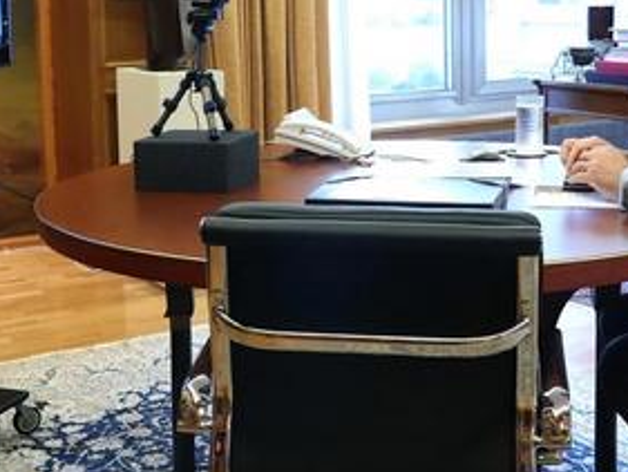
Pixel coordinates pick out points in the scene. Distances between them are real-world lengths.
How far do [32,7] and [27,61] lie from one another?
217 mm

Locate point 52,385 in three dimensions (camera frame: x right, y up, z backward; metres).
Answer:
(-0.70, -0.40, -3.31)

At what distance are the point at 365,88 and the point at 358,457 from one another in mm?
3682

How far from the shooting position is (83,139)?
15.5ft

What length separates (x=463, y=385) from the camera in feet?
4.76

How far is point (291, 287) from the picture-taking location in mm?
1406

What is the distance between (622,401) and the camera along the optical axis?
205 cm

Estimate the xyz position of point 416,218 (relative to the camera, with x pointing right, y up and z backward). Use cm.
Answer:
(12, 2, -138)

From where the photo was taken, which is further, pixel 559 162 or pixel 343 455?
pixel 559 162

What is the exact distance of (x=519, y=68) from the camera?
5887mm

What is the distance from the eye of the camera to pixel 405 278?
4.50 feet

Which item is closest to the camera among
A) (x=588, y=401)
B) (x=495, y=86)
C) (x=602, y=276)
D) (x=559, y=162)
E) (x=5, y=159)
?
(x=602, y=276)

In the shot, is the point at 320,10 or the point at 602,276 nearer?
the point at 602,276

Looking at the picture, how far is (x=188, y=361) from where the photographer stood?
231 cm

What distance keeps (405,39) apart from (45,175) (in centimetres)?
177

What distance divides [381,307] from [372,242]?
0.31 ft

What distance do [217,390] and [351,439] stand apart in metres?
0.17

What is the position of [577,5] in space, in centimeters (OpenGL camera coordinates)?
(135, 118, -608)

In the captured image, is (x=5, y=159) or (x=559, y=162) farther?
(x=5, y=159)

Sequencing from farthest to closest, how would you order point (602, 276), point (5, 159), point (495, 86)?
point (495, 86) > point (5, 159) > point (602, 276)

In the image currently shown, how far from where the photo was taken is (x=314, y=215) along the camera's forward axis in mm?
1390

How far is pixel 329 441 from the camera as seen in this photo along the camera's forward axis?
4.94 feet

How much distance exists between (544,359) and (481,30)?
13.7 ft
